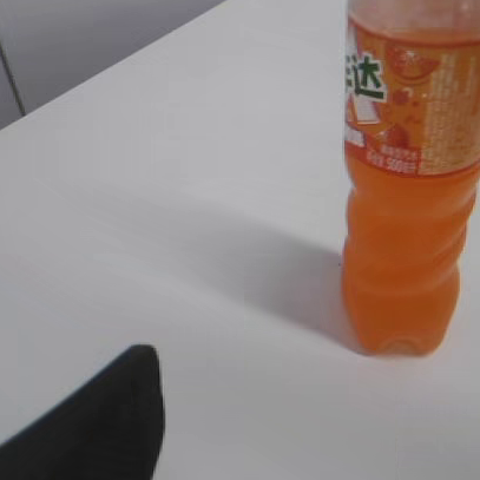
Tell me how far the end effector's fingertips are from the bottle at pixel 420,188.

Approx. 138 millimeters

